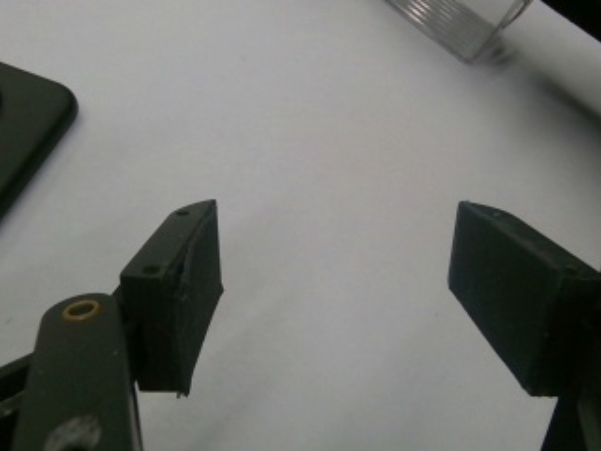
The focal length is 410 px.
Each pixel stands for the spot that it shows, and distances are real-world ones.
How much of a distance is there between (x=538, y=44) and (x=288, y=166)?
0.34 m

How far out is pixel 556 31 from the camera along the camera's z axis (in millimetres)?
430

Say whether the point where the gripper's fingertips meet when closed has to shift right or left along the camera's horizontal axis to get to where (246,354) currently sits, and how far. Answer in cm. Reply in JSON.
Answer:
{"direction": "left", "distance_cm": 3.0}

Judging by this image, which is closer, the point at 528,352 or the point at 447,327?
the point at 528,352

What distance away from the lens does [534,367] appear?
0.08m

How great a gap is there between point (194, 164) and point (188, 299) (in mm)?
129

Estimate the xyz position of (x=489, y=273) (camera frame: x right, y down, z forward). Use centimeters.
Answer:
(4.2, 1.1, 9.2)

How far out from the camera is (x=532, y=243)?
0.266ft

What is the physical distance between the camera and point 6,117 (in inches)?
6.55

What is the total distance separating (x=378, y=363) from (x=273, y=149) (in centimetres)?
12.0

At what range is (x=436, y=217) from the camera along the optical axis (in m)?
0.23

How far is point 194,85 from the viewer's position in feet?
0.74

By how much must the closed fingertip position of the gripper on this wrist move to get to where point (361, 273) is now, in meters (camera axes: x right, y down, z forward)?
(0.021, 0.017, 0.085)

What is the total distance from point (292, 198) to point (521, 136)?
0.667 feet

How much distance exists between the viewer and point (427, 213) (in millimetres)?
233

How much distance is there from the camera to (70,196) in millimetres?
169

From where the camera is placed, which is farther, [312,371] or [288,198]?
[288,198]

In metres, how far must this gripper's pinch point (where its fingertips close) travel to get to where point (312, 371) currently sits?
0.07

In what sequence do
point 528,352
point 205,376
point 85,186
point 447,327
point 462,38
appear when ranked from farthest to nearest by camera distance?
point 462,38, point 447,327, point 85,186, point 205,376, point 528,352

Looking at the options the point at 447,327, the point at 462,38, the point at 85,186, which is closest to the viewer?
the point at 85,186

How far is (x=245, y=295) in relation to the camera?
0.566 feet

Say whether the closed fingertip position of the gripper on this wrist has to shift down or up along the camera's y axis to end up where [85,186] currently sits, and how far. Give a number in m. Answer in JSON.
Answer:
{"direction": "up", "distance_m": 0.023}

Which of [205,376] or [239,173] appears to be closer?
[205,376]

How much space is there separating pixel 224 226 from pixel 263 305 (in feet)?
0.13

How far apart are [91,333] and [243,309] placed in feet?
0.36

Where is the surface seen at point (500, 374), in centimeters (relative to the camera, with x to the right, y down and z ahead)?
(9.5, 7.1, 19.4)

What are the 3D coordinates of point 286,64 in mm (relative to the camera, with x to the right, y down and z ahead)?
(-9, -103, 259)
